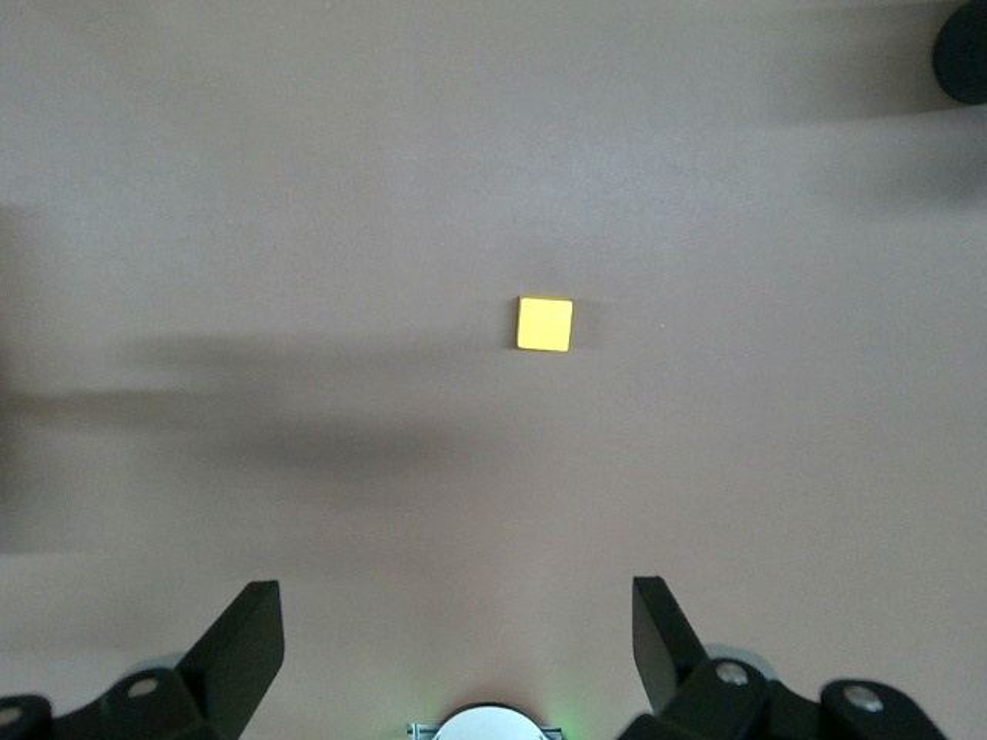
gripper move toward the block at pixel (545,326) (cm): right: 6.1 / up: 5.6 / forward: 42.6
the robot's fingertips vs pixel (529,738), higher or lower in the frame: higher
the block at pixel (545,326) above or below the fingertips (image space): above
